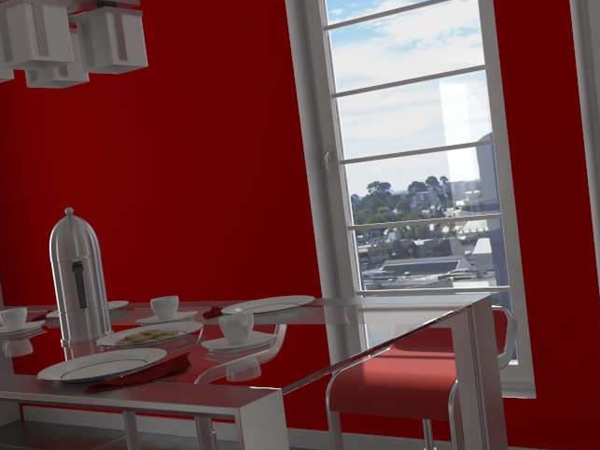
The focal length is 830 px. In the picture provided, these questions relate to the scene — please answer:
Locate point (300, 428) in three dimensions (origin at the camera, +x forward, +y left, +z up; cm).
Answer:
(404, -1, -100)

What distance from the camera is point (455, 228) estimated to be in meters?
3.55

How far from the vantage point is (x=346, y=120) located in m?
3.82

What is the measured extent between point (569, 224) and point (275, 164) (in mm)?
1440

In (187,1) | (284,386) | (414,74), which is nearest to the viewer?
(284,386)

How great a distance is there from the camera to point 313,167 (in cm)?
388

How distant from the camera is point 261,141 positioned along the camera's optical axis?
3974 millimetres

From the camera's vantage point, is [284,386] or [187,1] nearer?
[284,386]

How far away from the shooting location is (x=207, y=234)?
4255 mm

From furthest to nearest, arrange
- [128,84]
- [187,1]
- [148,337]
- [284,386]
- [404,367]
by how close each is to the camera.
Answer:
[128,84], [187,1], [404,367], [148,337], [284,386]

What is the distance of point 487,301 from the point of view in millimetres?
1689

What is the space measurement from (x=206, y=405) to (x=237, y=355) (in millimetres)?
312

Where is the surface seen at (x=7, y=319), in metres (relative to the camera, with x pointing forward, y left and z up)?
(2.05, 0.71, -0.23)

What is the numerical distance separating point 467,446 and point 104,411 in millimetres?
3625

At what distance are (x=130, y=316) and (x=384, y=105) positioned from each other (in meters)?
1.95

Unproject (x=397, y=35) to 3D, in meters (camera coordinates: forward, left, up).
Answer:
(3.61, -0.43, 0.83)

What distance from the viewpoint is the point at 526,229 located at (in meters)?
3.23

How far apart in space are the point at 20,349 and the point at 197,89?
257cm

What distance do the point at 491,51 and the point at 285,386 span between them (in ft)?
8.26

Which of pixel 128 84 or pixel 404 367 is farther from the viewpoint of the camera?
pixel 128 84

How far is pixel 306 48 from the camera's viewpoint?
3.90m

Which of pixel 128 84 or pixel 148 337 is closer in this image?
pixel 148 337

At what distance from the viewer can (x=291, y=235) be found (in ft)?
12.9
